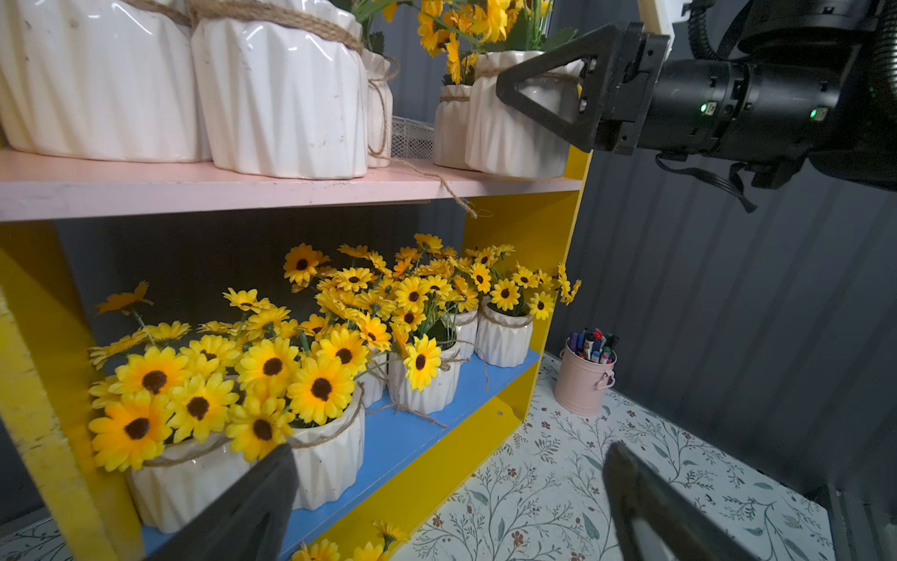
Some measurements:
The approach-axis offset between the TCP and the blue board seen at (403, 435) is 18.0 centimeters.
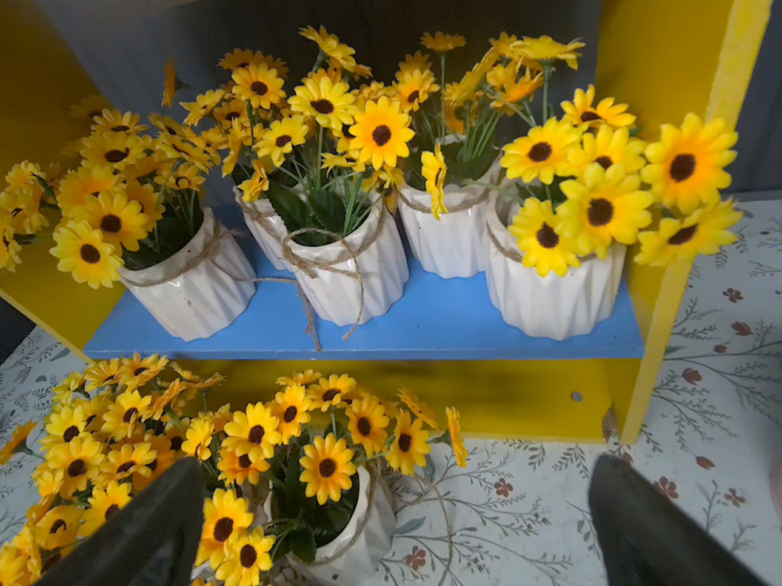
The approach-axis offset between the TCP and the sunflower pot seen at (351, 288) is 19.7 centimeters.
